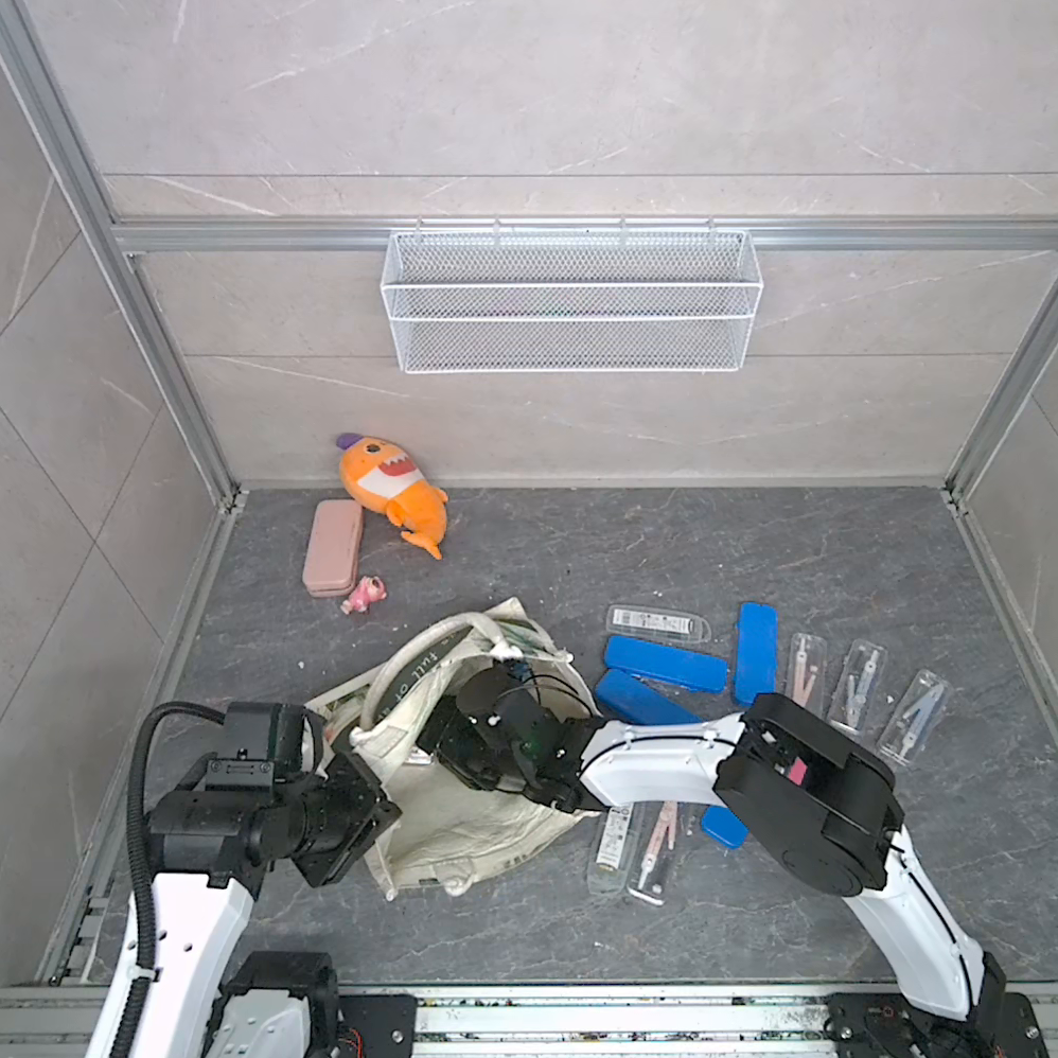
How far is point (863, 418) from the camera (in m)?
1.18
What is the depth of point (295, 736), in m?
0.62
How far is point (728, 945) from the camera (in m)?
0.81
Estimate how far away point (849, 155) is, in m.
0.88
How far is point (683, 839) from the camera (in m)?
0.87
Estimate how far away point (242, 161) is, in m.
0.89
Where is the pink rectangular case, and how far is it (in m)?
(333, 546), 1.126 m
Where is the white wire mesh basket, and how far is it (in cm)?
(562, 310), 90.1 cm
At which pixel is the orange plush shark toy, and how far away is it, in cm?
(381, 477), 112.8 cm
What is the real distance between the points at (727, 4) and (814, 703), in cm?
78.0
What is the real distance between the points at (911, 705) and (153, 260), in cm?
111.2
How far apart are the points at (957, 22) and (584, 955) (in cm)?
102.7
